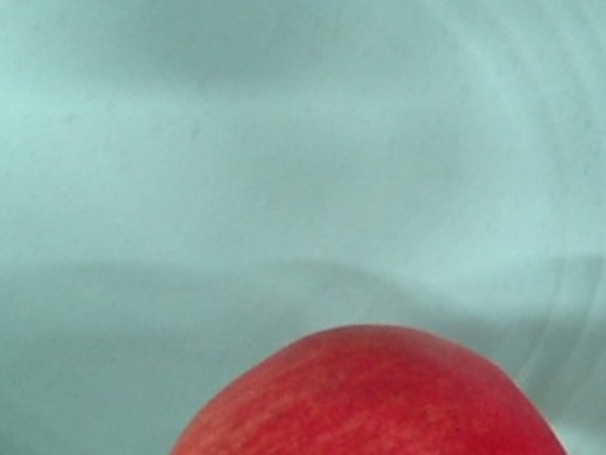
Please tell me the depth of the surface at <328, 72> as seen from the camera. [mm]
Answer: Around 172mm.
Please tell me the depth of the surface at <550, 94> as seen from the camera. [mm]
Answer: Around 168mm.
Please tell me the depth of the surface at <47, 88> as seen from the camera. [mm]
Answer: Around 179mm.
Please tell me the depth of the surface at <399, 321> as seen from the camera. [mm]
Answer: Around 192mm.
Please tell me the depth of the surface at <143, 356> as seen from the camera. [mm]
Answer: Around 201mm.
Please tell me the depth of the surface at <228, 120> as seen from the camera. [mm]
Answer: Around 178mm.
